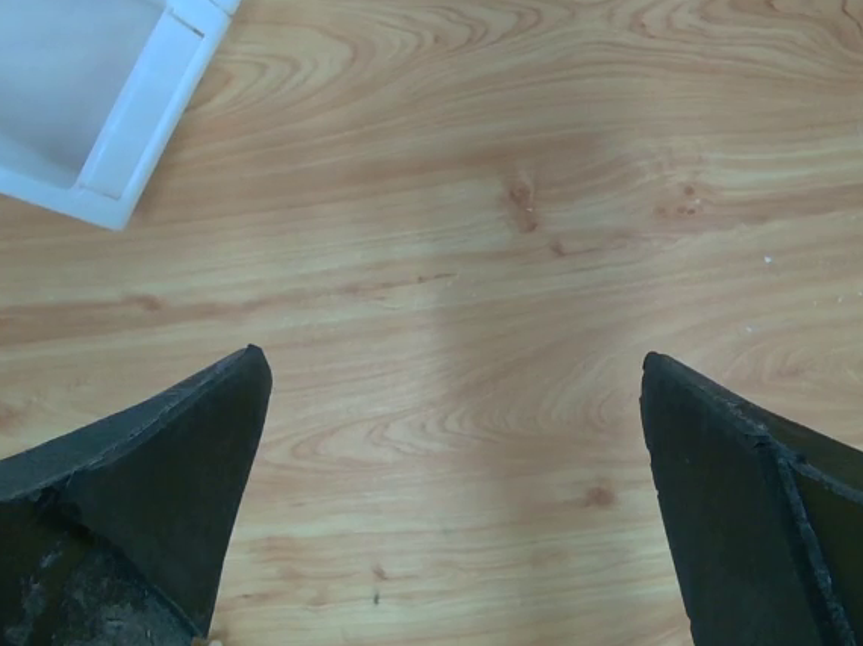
What's the along-axis gap between the gripper tips and the white three-compartment tray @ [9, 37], in cm? 24
Does the white three-compartment tray appear on the left or right relative to the tool tip? left
